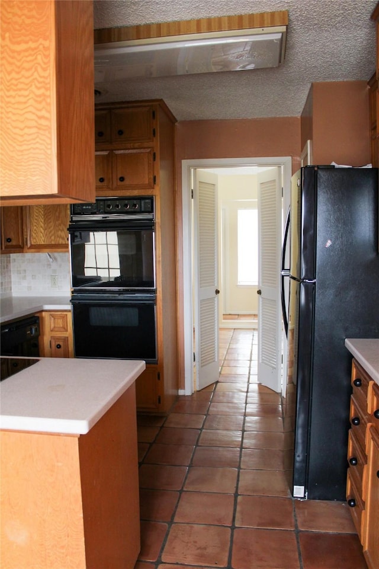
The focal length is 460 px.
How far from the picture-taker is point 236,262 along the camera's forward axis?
8.38 metres

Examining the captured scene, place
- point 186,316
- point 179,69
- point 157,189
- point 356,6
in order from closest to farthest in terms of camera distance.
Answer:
point 356,6
point 179,69
point 157,189
point 186,316

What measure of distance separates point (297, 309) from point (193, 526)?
1.21m

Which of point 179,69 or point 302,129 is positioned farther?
point 302,129

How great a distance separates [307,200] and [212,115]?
75.0 inches

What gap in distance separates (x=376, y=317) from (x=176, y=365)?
7.11 feet

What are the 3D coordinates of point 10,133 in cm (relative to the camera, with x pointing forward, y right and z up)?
(155, -60, 51)

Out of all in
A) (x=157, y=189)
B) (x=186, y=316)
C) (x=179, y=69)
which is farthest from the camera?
(x=186, y=316)

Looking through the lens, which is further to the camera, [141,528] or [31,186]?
[141,528]

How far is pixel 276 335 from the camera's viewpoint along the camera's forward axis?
166 inches

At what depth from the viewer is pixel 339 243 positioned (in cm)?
237

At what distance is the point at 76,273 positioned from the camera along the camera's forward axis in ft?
12.0

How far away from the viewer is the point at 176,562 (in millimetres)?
2025

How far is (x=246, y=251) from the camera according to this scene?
8391 millimetres

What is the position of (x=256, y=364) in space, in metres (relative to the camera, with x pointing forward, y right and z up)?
(5.26, 0.76, -0.91)

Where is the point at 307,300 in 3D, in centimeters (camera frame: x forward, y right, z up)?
(240, 61, -8)

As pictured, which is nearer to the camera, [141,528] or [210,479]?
[141,528]

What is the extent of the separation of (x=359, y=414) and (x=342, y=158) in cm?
180

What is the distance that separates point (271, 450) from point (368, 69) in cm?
254

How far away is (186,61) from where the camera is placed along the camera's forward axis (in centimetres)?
250

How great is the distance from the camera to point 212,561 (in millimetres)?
2033

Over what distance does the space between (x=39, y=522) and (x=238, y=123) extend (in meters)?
3.51

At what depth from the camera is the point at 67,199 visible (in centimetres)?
174
